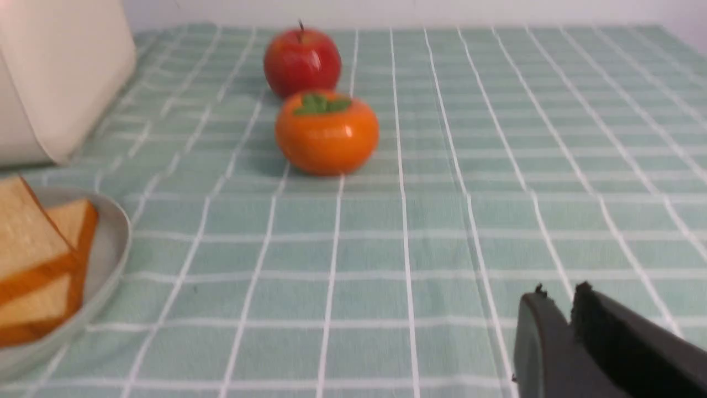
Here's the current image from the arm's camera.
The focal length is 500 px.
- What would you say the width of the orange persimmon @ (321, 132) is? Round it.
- The orange persimmon @ (321, 132) is roughly 8cm across.
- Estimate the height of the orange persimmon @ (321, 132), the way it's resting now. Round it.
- As it sits, the orange persimmon @ (321, 132) is 5cm tall.
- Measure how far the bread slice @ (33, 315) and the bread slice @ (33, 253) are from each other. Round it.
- The segment joining the bread slice @ (33, 315) and the bread slice @ (33, 253) has a length of 4cm.
